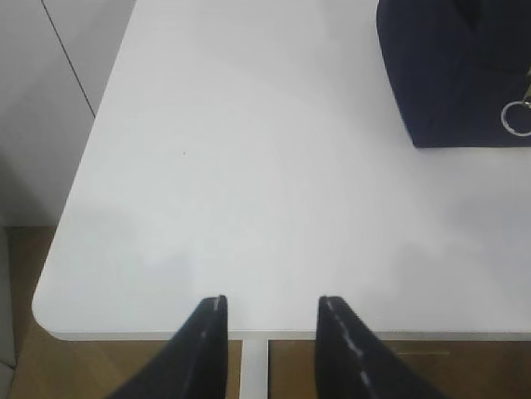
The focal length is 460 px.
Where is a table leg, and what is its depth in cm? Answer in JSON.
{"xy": [251, 392], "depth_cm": 99.7}
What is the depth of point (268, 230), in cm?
36.9
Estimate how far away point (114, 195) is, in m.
0.397
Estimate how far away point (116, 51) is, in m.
0.824
